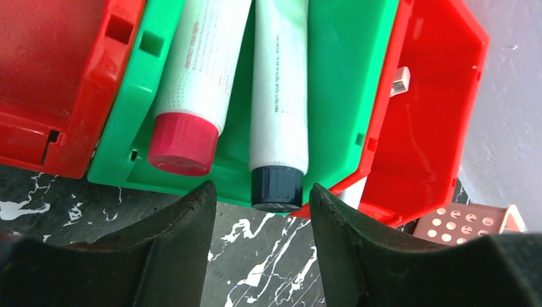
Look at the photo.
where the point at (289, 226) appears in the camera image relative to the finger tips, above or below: below
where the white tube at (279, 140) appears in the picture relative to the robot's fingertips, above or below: above
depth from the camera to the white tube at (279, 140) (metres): 0.14
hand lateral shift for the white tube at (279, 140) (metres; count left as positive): -0.01
